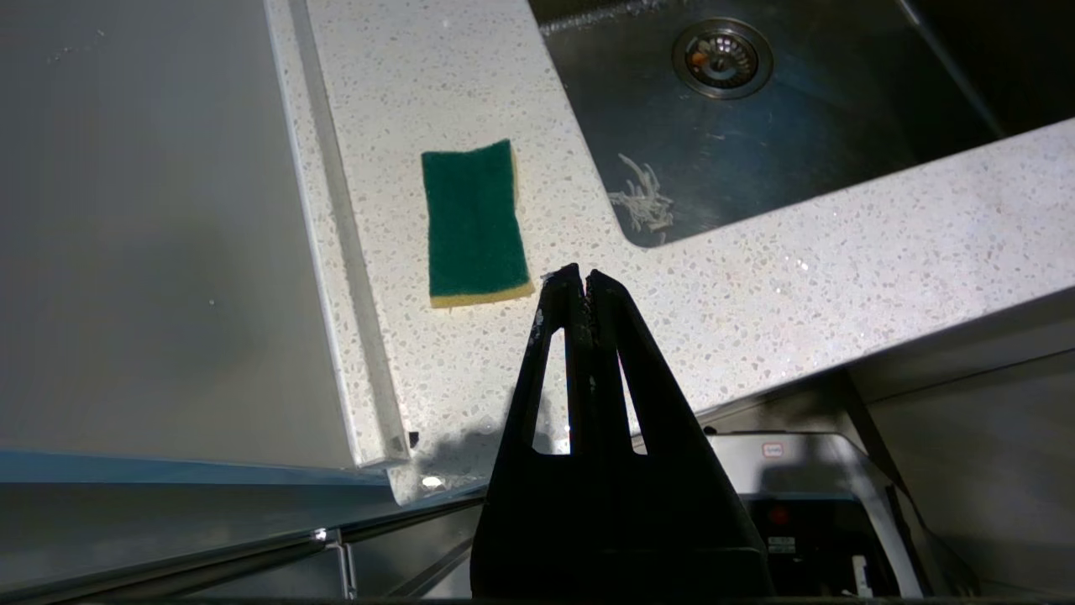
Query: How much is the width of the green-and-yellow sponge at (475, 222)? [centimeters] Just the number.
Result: 5.4
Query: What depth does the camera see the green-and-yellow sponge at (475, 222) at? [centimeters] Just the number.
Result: 33.1
